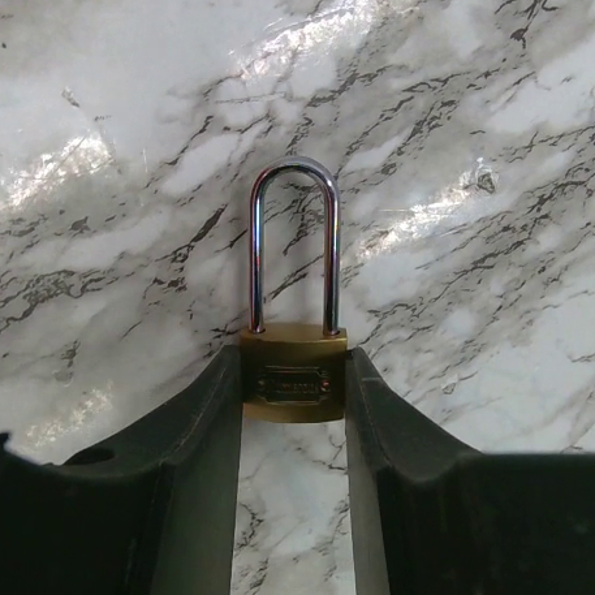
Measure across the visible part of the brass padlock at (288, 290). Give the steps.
Physical size ≈ 2.4 cm
Endpoints: (250, 290), (337, 290)
Size in pixels = 337 - 250 = 87 px
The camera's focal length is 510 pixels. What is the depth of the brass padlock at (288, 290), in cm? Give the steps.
Distance from the camera = focal length × physical size / size in pixels = 510 × 2.4 / 87 = 14.1 cm
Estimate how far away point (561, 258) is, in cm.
17.3
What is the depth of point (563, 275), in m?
0.175
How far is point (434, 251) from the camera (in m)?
0.160
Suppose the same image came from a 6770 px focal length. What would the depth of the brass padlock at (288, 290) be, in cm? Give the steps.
Distance from the camera = focal length × physical size / size in pixels = 6770 × 2.4 / 87 = 186.8 cm
